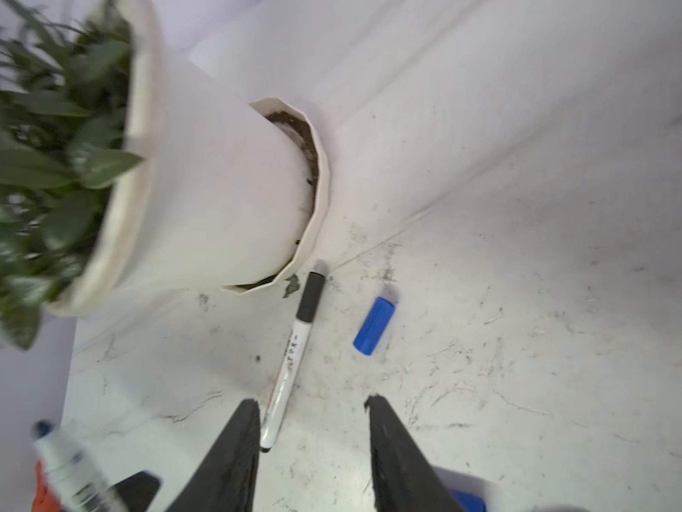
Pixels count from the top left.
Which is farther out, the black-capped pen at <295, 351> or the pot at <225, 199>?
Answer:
black-capped pen
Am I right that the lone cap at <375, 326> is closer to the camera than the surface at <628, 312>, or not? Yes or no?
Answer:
no
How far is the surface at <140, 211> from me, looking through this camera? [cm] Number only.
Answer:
10.7
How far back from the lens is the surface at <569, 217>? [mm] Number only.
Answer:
153
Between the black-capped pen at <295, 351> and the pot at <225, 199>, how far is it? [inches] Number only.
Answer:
4.7
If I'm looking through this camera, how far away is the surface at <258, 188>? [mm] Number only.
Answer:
172
